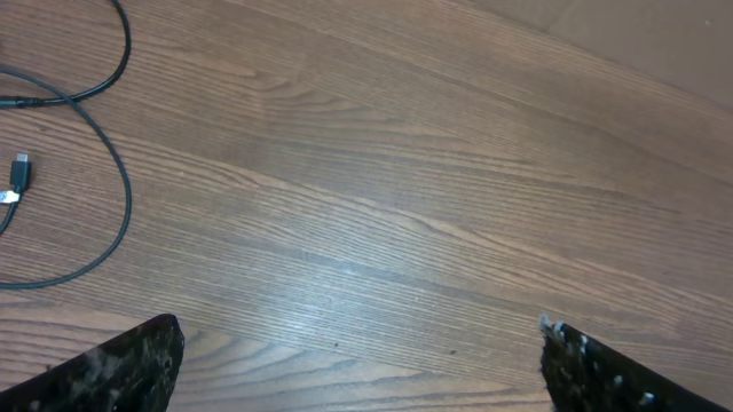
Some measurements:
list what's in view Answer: Black cables with connectors, a small white tag on one of them, a wood-grain surface and two dark gripper fingers.
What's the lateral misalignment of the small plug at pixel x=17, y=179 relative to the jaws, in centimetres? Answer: left 30.0
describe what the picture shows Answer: A brown wood-grain surface seen from a gripper camera, with dark cables at the left edge and two dark gripper fingers at the bottom corners.
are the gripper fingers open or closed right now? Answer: They're open, with a wide gap between them.
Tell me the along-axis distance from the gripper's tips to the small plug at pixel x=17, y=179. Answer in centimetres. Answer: 22.3
